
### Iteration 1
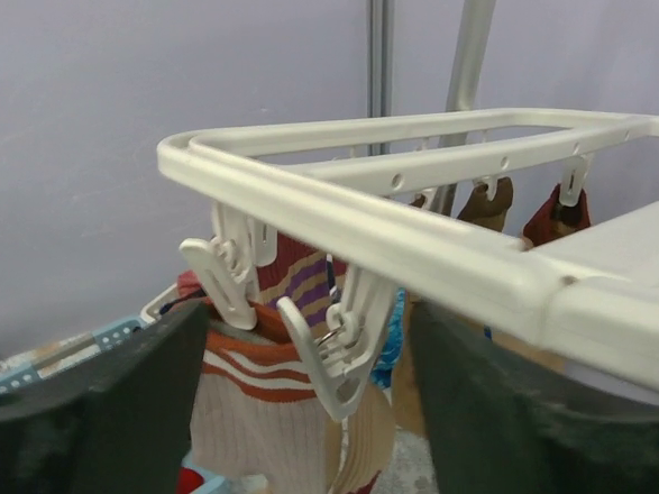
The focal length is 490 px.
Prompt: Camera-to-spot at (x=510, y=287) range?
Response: 12.6 centimetres

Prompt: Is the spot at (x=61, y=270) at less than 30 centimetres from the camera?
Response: no

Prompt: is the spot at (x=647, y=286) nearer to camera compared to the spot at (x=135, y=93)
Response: yes

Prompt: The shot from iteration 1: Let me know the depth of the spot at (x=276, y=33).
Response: 68.0 centimetres


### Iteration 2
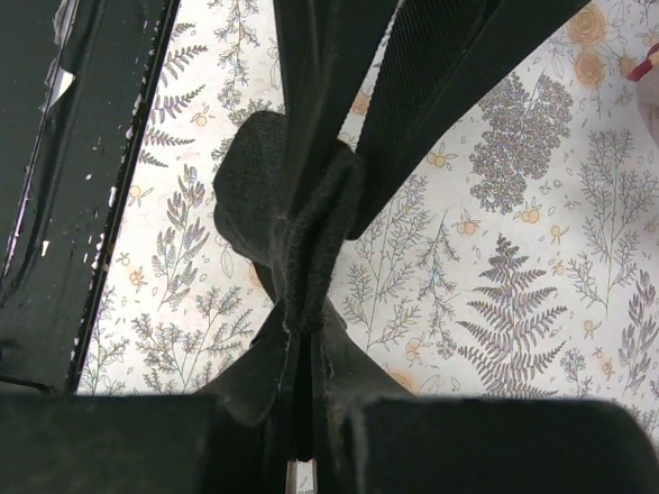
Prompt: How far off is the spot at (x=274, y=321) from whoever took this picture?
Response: 11.9 centimetres

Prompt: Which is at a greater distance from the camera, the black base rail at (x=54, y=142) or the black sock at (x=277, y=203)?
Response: the black base rail

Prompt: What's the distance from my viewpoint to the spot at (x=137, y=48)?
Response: 35.8 centimetres

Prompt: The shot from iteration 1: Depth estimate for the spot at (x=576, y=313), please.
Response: 11.5 centimetres

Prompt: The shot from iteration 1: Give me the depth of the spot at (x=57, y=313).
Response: 76.9 centimetres

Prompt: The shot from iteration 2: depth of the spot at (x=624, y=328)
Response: 44.1 centimetres

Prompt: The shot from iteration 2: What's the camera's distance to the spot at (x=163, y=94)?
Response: 36.2 centimetres

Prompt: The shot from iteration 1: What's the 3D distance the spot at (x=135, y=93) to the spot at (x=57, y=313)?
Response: 38.6 centimetres

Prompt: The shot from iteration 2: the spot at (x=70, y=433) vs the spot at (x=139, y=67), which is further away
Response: the spot at (x=139, y=67)

